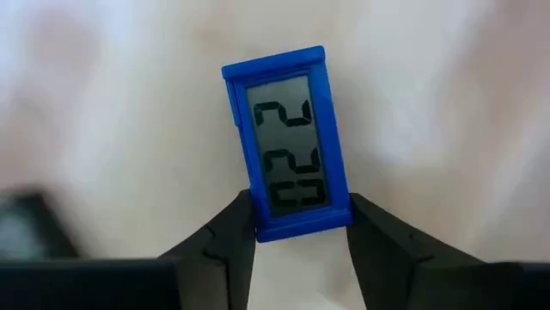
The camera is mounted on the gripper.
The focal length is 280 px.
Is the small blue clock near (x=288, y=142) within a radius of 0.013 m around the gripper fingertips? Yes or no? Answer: No
